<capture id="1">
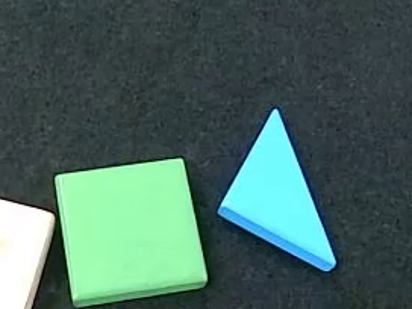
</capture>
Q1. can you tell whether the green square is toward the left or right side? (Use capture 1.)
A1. left

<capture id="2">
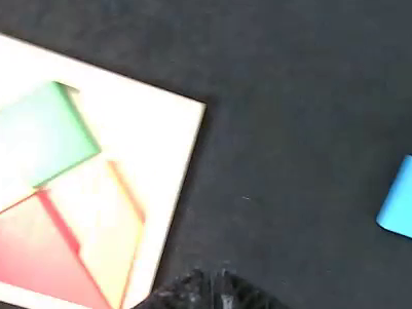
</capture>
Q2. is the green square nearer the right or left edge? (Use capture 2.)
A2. left

